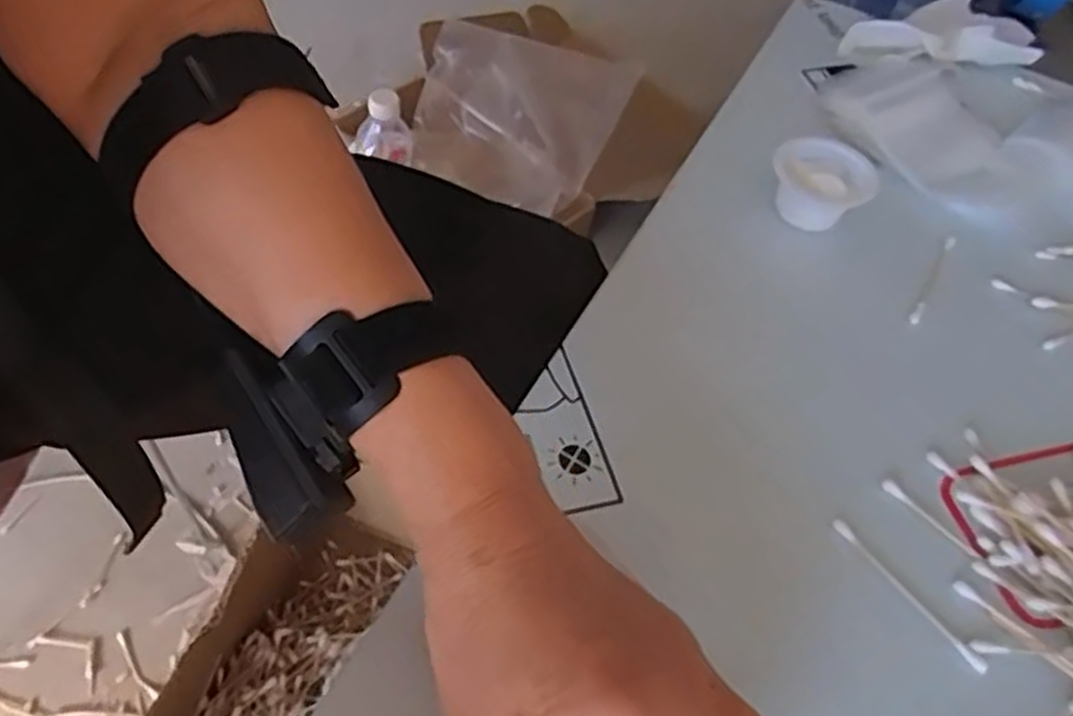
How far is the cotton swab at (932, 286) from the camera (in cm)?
43.1
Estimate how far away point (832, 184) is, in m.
0.431
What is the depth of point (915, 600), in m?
0.324
